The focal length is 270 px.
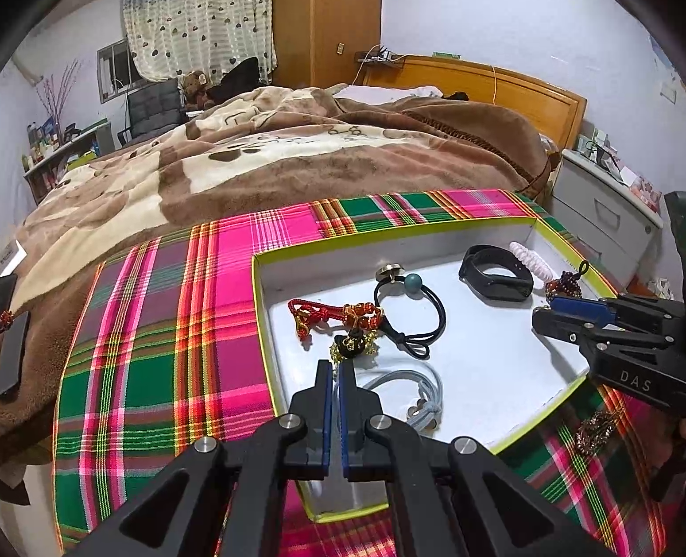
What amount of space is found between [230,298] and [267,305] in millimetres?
30

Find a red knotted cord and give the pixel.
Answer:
[333, 313]

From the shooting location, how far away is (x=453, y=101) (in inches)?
29.51

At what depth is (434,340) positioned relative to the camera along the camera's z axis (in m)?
0.16

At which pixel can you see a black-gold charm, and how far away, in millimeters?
(353, 344), 141 millimeters

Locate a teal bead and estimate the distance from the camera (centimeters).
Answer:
(413, 284), 18.1 centimeters

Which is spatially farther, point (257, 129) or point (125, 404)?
point (257, 129)

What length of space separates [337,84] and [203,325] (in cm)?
195.4

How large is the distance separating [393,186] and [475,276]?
337 mm

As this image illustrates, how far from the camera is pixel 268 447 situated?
62mm

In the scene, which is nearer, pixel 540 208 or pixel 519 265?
pixel 519 265

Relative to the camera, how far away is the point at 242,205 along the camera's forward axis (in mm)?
408

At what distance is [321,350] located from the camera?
0.15 metres

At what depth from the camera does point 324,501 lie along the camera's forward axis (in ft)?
0.30

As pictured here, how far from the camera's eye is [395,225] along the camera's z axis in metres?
0.26

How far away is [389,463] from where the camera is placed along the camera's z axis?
61 millimetres

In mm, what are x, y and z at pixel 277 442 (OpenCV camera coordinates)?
(-18, 45, 64)

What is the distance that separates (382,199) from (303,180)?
0.23 meters

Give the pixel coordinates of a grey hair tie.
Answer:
[412,386]

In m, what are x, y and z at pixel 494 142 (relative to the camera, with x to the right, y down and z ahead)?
(0.461, -0.424, 0.664)

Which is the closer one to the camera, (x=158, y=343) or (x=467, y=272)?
(x=158, y=343)
